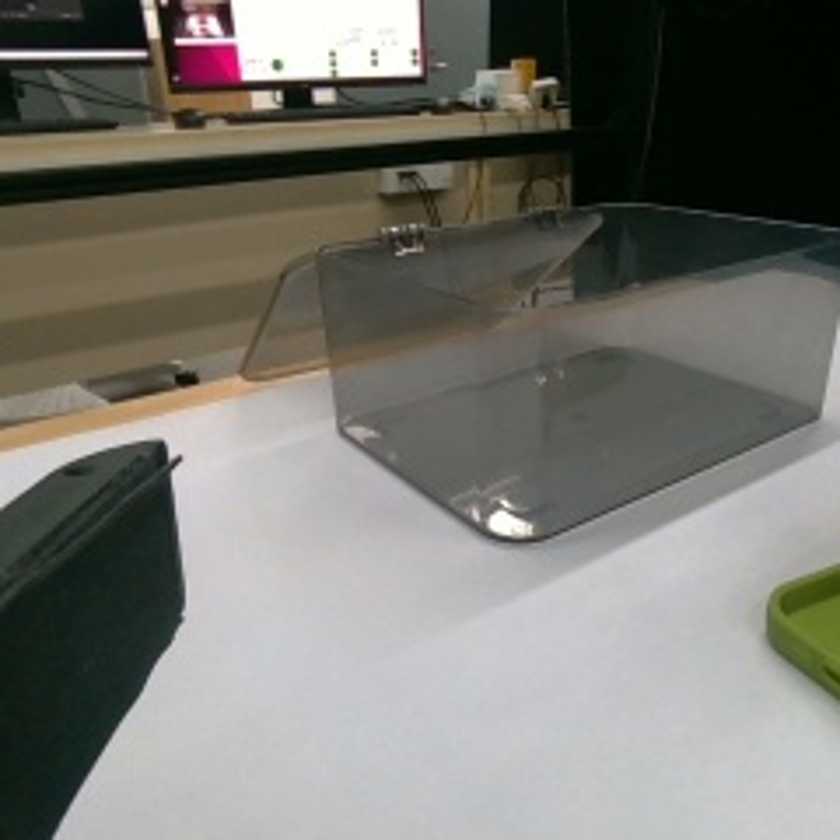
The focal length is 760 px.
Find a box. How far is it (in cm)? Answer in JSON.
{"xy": [579, 348], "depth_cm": 28.4}
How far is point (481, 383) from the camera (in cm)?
28.5
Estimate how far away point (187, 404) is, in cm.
46.8
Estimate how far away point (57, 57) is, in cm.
154.8
